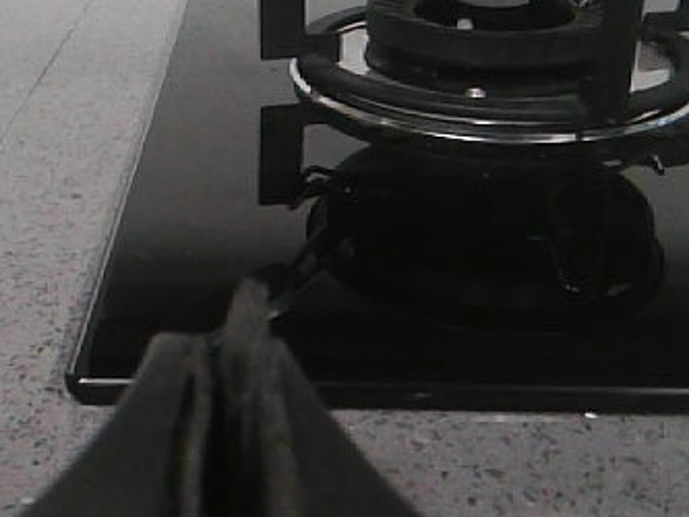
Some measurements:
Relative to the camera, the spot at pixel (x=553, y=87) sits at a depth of 414mm.
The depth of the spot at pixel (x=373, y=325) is 278mm.
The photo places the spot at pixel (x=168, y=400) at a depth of 100mm.
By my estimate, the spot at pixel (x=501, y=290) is 296mm from the camera.
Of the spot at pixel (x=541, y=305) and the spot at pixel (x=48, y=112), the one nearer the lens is the spot at pixel (x=541, y=305).
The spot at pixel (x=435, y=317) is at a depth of 283mm.
